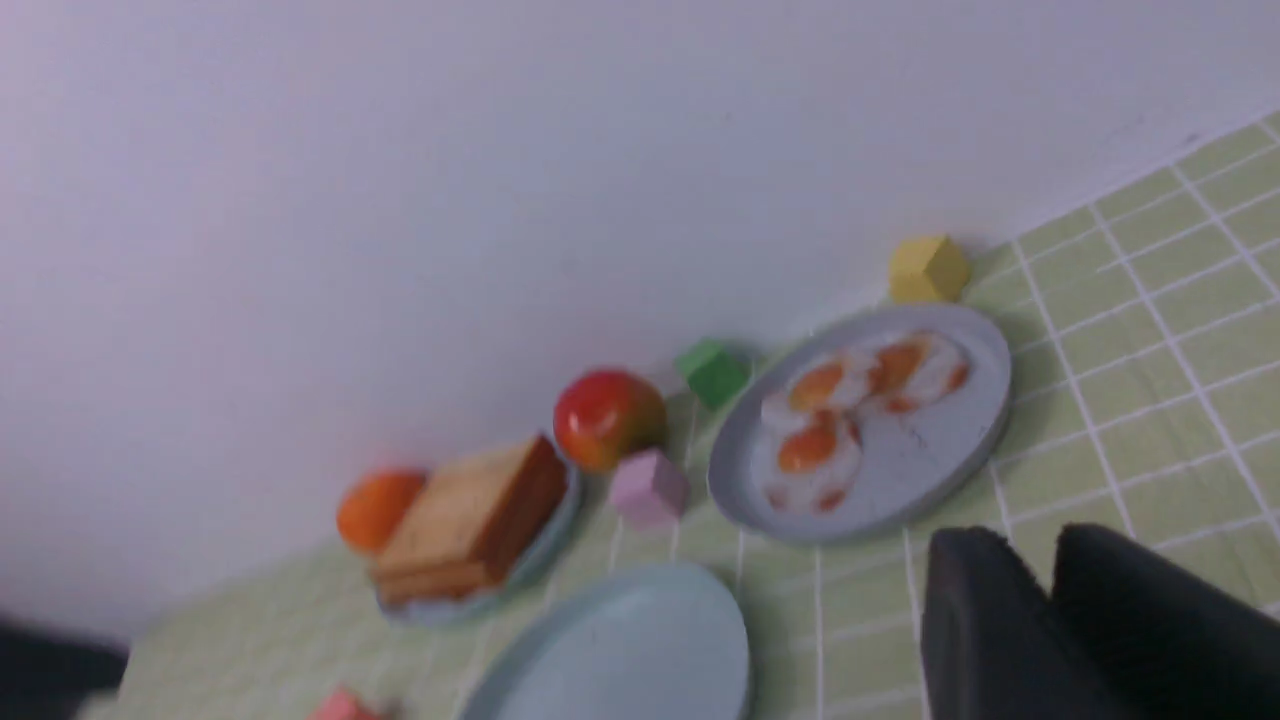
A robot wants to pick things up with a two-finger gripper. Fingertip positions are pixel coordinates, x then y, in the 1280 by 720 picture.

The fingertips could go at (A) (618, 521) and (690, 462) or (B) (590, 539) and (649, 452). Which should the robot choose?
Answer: A

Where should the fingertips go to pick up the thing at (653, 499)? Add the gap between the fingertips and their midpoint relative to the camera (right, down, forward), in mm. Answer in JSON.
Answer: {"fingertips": [[626, 548], [687, 455]], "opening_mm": 74, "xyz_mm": [-1, 80, 579]}

